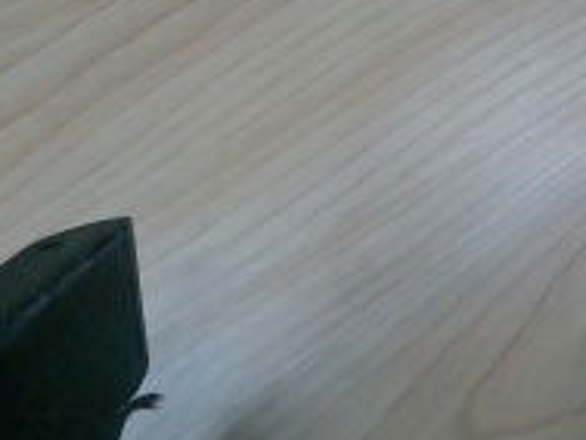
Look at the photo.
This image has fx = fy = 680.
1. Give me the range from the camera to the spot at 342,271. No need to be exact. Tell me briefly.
It's 0.13 m away.
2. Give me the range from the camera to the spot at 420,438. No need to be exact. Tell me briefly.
It's 0.11 m away.
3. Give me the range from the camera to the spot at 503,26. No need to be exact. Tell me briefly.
It's 0.15 m away.
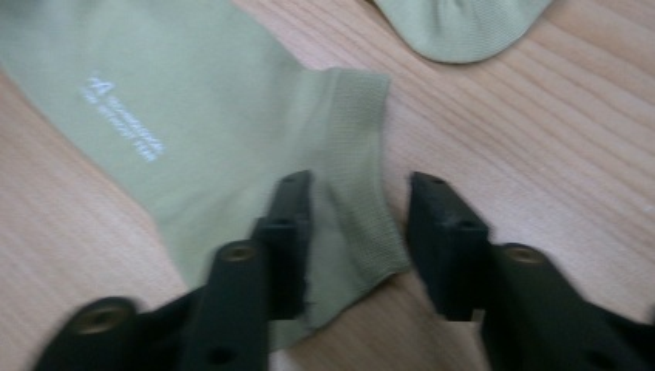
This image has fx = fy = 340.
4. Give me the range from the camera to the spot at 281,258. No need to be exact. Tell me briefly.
It's 0.07 m away.
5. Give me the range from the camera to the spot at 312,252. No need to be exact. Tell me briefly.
It's 0.10 m away.
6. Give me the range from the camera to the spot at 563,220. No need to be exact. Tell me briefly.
It's 0.11 m away.
